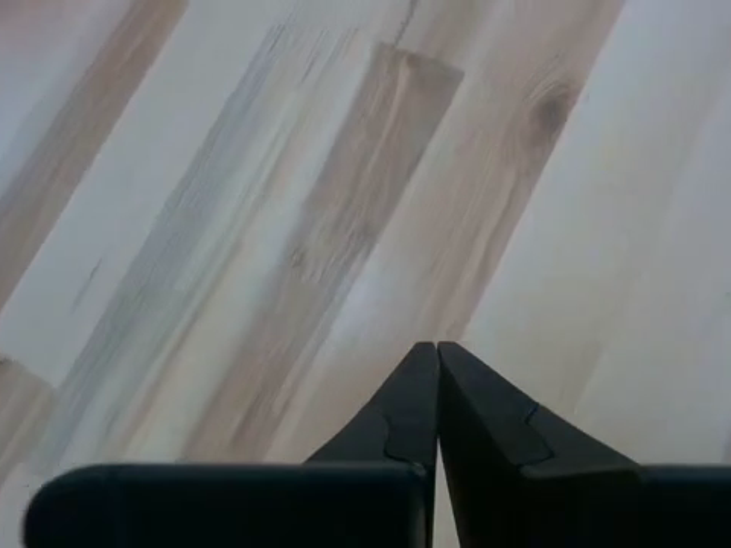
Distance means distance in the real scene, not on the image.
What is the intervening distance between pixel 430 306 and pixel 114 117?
0.542 ft

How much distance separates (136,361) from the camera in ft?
0.65

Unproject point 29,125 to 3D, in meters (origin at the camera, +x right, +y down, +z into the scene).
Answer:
(-0.154, -0.068, 0.236)

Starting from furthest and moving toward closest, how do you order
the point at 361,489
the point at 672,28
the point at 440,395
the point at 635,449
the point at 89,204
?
the point at 89,204 → the point at 672,28 → the point at 635,449 → the point at 440,395 → the point at 361,489

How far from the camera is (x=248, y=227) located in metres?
0.20

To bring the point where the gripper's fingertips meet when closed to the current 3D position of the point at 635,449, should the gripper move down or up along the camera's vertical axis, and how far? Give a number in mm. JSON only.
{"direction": "down", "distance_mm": 37}

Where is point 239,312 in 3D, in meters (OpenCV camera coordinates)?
(-0.048, 0.015, 0.193)

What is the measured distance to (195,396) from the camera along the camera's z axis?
0.622 feet

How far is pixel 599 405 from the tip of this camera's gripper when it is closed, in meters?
0.08

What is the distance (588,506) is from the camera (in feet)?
0.13

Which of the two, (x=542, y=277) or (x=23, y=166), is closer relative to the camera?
(x=542, y=277)

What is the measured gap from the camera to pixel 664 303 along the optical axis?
0.16 meters

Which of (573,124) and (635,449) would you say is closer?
(635,449)

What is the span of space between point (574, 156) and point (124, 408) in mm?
196

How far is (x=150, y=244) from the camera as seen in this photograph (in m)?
0.21

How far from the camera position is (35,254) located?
8.63 inches

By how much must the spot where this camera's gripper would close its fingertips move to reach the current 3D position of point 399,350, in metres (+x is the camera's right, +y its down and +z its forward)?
(-0.005, 0.008, 0.069)

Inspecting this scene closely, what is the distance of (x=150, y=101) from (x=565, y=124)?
0.583ft

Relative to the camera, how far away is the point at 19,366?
0.684ft

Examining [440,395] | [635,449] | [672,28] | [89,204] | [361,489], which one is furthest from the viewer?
[89,204]

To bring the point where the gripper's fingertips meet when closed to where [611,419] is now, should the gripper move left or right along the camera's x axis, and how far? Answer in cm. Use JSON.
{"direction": "right", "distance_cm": 6.4}

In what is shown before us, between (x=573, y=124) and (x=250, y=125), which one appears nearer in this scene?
(x=573, y=124)

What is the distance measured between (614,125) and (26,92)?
261 mm

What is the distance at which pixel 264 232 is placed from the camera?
0.20 metres

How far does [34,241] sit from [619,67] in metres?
0.25

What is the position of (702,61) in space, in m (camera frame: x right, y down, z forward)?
(0.127, -0.080, 0.177)
